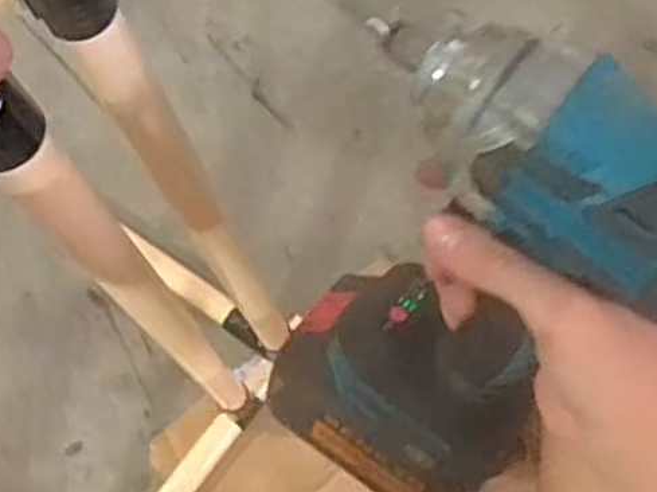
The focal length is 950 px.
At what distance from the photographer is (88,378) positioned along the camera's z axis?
0.946 m

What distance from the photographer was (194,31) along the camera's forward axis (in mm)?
1074

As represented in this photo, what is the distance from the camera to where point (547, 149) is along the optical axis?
0.998ft

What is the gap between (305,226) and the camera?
3.207 feet

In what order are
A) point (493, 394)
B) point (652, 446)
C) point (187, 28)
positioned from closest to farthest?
point (652, 446)
point (493, 394)
point (187, 28)

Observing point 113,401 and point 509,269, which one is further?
point 113,401

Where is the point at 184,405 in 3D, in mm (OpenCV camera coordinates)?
(-140, 156, 934)

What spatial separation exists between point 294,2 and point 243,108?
159mm

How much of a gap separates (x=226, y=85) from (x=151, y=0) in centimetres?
15.3

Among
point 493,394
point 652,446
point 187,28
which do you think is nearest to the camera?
point 652,446

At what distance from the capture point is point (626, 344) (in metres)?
0.339

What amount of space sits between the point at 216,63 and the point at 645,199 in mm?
797

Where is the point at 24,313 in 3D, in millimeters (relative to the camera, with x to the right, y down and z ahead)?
(-309, 69, 977)

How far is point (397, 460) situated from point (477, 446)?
0.149 feet

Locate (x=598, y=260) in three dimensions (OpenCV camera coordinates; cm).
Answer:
(9.0, 0.5, 31.3)

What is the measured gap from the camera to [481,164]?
31.9 cm

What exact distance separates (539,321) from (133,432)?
26.06 inches

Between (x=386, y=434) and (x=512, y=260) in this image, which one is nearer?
(x=512, y=260)

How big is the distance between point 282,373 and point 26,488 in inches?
21.82

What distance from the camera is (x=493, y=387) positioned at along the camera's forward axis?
0.415 meters

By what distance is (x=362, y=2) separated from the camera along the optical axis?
3.561 ft

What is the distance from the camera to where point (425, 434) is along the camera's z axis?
42.2 centimetres

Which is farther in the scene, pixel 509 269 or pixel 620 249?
pixel 509 269
